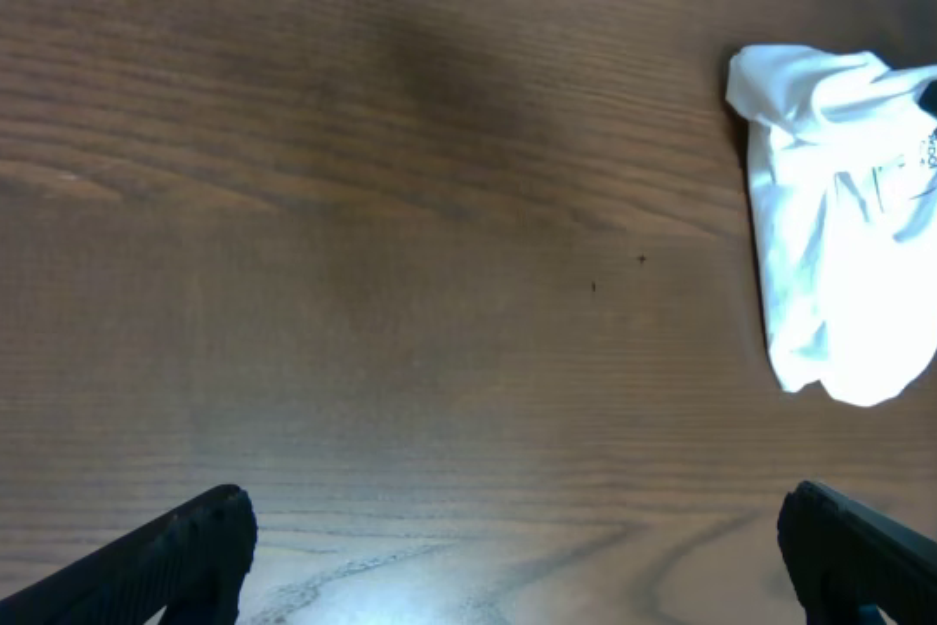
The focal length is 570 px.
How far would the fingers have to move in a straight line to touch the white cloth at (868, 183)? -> Distance is 13.7 inches.
